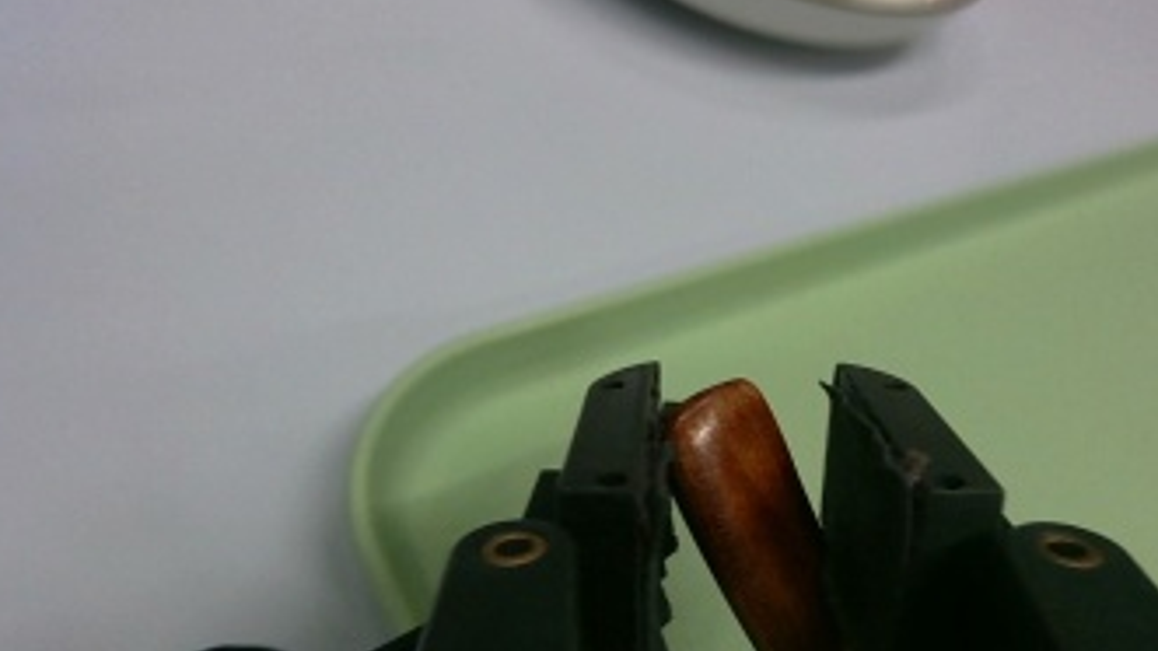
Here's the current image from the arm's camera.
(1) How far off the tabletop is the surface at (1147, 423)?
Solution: approximately 0.0 cm
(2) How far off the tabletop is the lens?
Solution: approximately 12.7 cm
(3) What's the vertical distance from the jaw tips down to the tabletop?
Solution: approximately 3.8 cm
